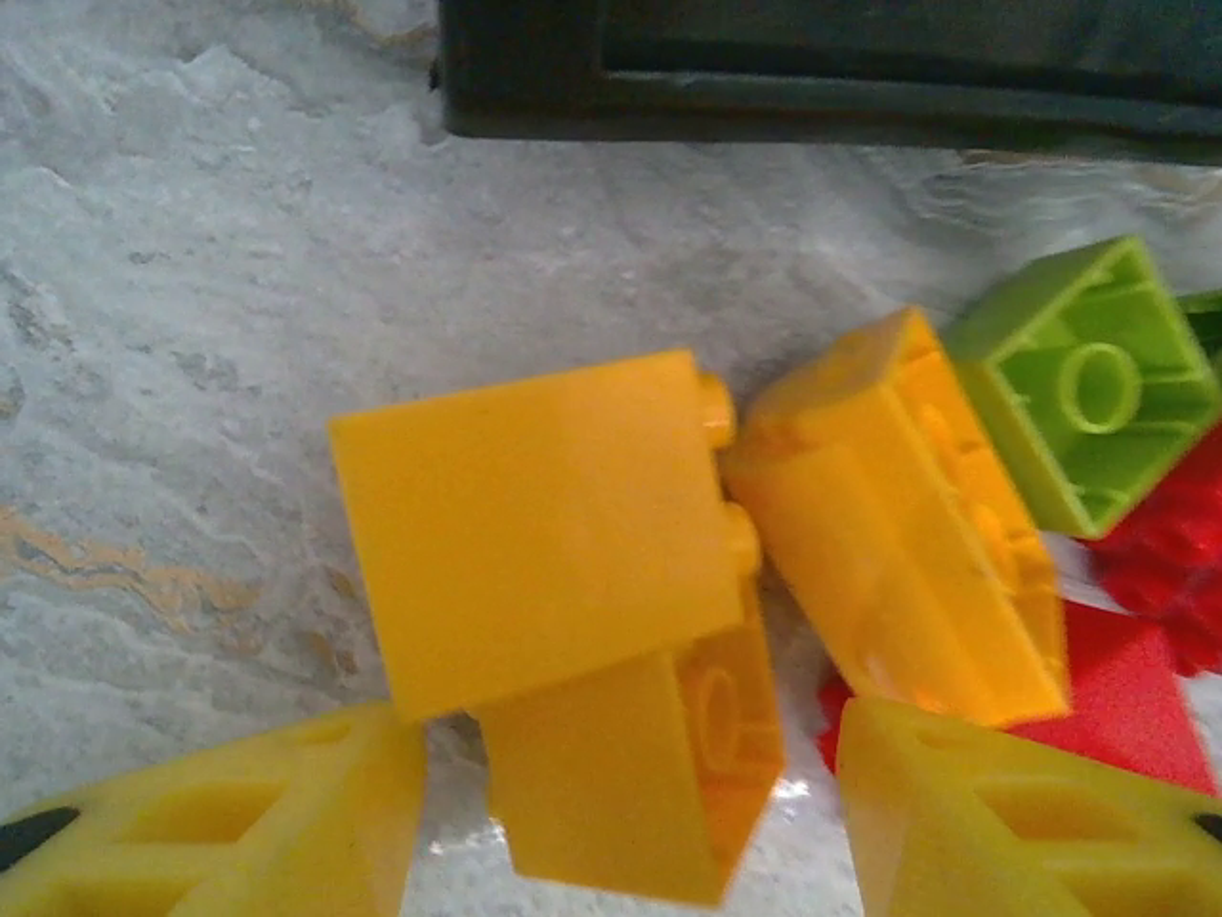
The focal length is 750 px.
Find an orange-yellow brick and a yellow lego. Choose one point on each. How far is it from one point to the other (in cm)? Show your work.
Orange-yellow brick: at (545, 533), depth ≈ 7.7 cm
Yellow lego: at (867, 476), depth ≈ 8.6 cm
Gap in the image plane ≈ 3.7 cm
Depth gap = 8.6 - 7.7 = 0.9 cm
Straight-line distance = √(gap in the image plane² + depth gap²) = √(3.7² + 0.9²) = 3.8 cm
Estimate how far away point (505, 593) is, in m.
0.08
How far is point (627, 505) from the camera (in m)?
0.08
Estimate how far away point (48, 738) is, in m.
0.09
